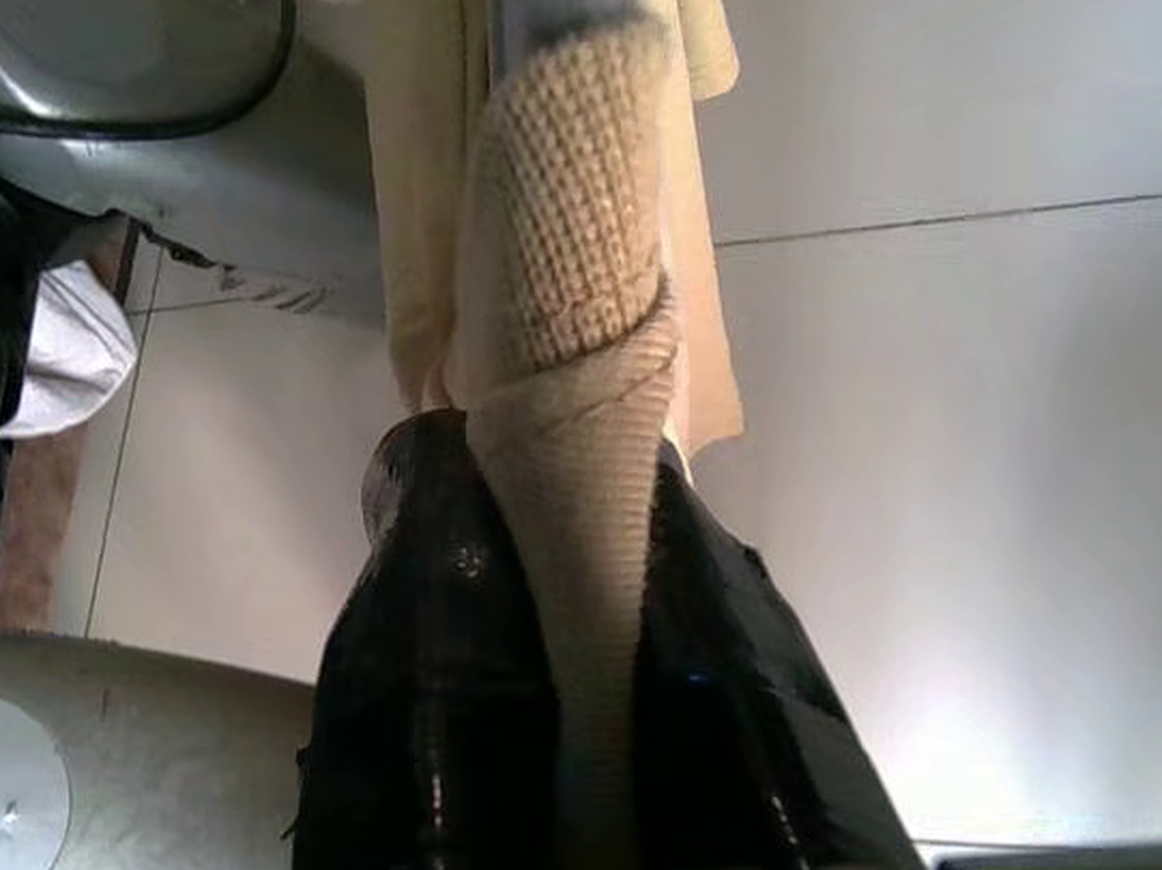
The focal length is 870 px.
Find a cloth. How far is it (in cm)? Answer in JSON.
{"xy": [80, 364], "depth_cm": 88.5}
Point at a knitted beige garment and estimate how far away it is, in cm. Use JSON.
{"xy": [565, 344], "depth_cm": 6.1}
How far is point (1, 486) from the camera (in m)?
0.243
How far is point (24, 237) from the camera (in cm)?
25.5
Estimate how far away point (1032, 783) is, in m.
0.603
